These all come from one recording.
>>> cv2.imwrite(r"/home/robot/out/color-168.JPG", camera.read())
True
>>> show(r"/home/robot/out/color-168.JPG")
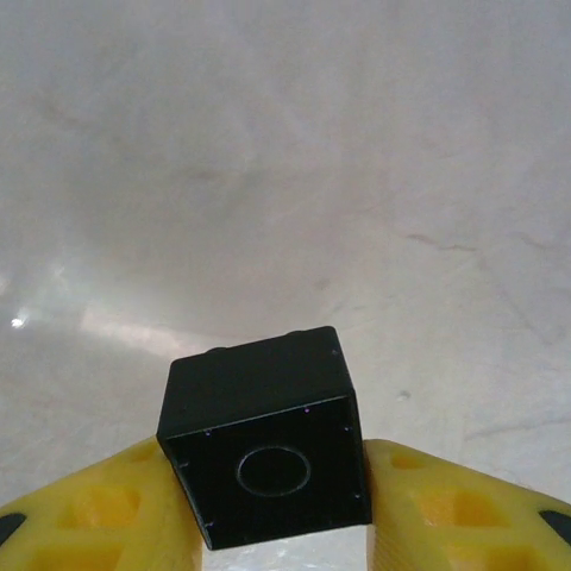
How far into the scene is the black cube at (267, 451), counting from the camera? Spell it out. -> eight centimetres
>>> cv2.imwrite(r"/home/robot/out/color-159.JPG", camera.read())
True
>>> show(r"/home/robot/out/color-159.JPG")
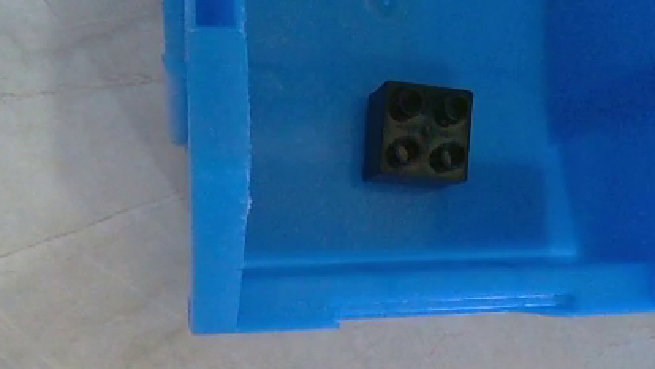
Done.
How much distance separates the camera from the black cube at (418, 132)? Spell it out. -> twenty-one centimetres
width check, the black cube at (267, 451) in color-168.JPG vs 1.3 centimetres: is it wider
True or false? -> true
